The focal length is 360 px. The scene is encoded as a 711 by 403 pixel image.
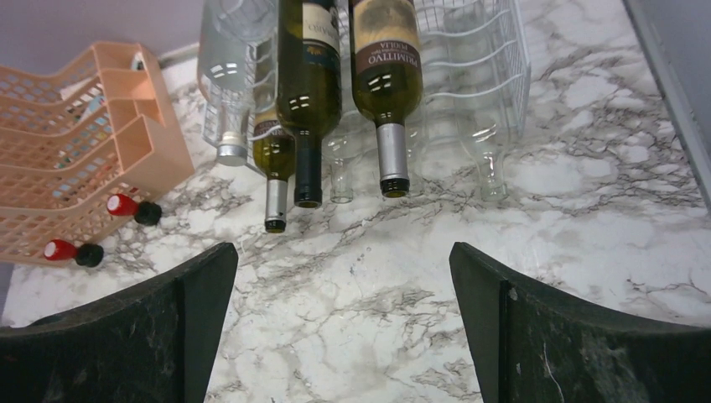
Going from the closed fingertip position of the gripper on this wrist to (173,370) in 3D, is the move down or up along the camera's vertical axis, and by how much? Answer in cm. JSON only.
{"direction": "down", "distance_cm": 2.6}

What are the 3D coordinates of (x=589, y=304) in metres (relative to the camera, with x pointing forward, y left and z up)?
(0.087, -0.056, -0.024)

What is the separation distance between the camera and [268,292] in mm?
513

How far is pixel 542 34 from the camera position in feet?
1.614

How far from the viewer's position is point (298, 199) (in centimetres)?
36.5

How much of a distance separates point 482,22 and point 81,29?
724 millimetres

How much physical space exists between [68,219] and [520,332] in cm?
70.2

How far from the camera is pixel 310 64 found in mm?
383

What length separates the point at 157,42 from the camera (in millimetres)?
725

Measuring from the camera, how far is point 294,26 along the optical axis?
39.9 centimetres

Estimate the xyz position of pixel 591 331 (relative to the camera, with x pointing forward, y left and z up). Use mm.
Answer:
(61, -40, -22)

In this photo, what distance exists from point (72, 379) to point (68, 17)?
2.773 feet

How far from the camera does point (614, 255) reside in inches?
15.39

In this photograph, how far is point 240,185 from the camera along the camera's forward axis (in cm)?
58.4

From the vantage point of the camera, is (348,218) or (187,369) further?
(348,218)

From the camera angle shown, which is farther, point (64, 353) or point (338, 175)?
point (338, 175)

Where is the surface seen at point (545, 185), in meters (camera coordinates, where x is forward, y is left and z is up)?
(0.434, -0.225, 0.021)

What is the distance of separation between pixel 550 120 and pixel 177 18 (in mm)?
666

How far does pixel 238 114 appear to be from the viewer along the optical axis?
0.416m

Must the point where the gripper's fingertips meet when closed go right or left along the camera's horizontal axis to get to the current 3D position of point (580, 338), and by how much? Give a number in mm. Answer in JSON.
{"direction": "right", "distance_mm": 45}

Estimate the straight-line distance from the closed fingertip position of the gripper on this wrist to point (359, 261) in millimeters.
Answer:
339

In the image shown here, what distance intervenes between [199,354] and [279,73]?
0.339 m

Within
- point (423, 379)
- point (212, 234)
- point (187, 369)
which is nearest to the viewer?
point (187, 369)

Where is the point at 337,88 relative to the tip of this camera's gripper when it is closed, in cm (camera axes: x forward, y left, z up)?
(24.8, 1.7, 14.5)

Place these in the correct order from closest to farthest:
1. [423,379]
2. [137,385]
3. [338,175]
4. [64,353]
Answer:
[64,353] → [137,385] → [423,379] → [338,175]

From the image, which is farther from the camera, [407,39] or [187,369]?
[407,39]

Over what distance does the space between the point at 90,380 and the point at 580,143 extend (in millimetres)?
499
